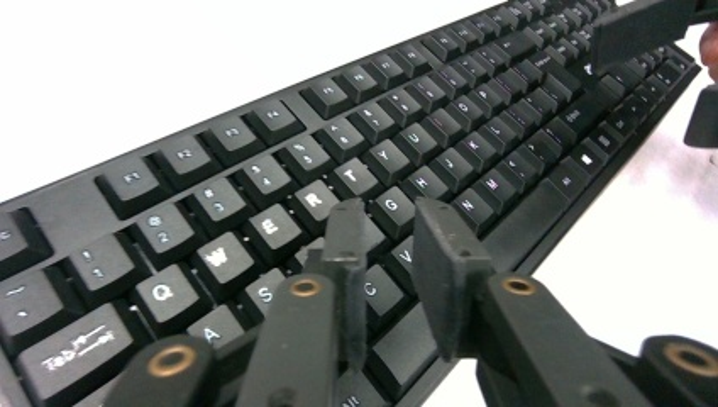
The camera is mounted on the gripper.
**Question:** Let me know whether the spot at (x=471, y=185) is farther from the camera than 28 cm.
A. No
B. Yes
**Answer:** A

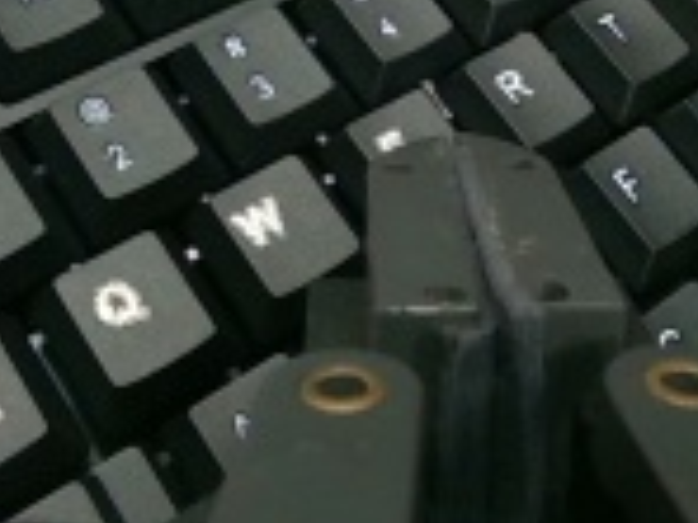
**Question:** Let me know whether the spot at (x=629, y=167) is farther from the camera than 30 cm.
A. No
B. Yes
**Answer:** A

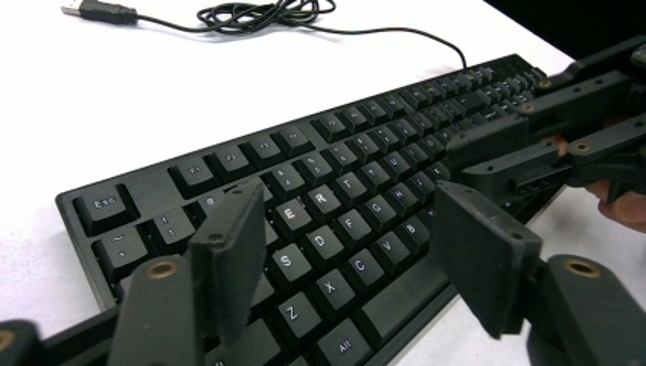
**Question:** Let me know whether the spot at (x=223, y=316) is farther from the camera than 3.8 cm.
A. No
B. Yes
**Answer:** B

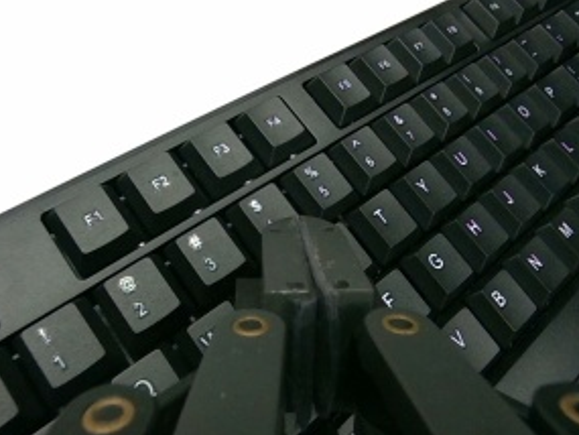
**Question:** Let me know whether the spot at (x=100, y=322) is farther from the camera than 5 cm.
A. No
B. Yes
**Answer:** B

